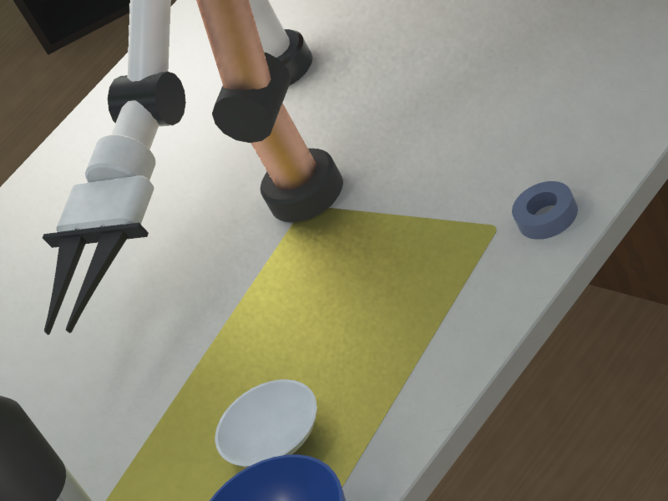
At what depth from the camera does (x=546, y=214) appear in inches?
78.88

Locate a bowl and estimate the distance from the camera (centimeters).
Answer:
(266, 422), 197.4 centimeters

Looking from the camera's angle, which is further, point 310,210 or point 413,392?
point 310,210

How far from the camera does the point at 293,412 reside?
1.968 meters

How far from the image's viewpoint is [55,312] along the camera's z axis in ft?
6.670

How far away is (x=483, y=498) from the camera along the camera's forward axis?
2.656m

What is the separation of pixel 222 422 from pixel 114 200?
265 millimetres

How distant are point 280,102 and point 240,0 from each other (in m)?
0.141

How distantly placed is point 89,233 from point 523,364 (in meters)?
0.467

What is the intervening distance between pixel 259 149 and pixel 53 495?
0.508 m

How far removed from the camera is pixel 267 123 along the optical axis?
2.088 meters

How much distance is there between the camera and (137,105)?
2.138 meters

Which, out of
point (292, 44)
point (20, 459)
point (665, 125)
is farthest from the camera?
point (292, 44)

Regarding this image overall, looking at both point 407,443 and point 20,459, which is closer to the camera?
point 20,459

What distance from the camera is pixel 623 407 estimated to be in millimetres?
2669

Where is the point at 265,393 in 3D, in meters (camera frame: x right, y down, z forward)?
(-0.067, 0.139, 1.983)

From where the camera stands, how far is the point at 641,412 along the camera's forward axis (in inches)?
104.37

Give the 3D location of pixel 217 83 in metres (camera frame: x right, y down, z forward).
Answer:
(-0.139, -0.199, 2.434)
